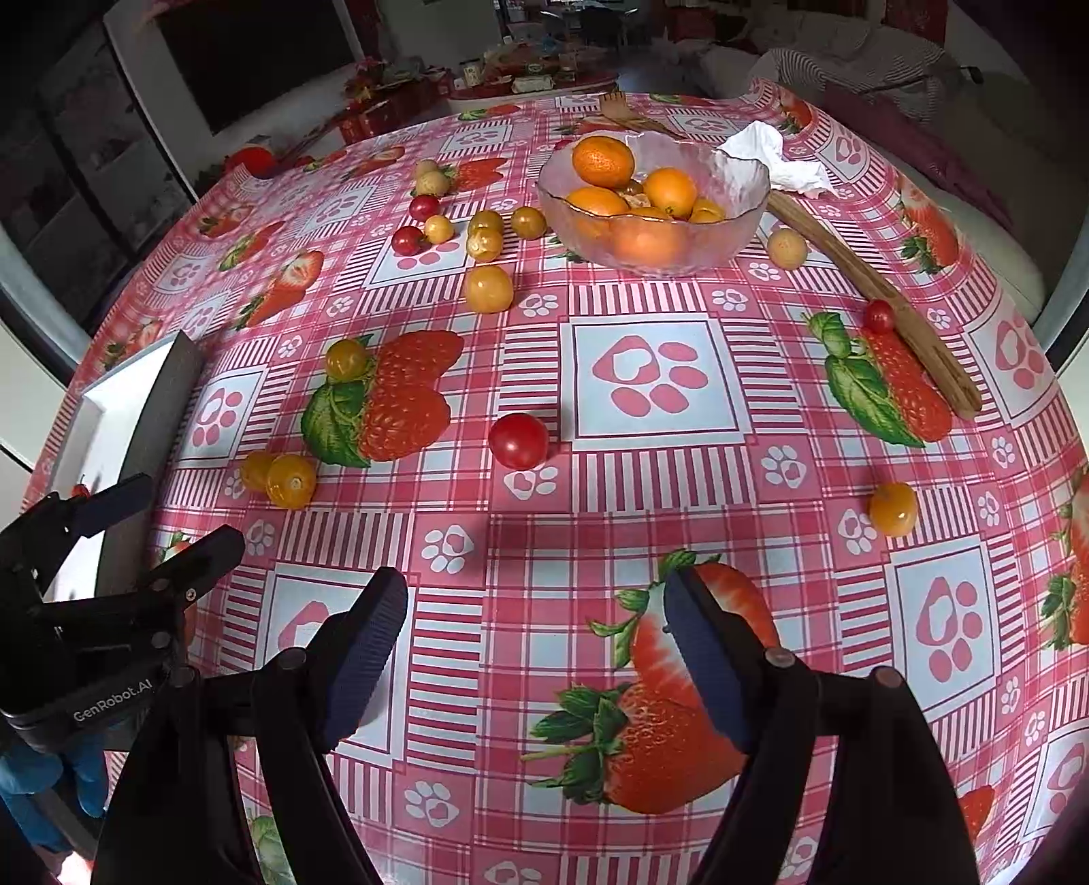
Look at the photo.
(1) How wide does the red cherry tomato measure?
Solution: about 0.9 inches
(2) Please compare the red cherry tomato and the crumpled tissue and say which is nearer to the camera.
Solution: the red cherry tomato
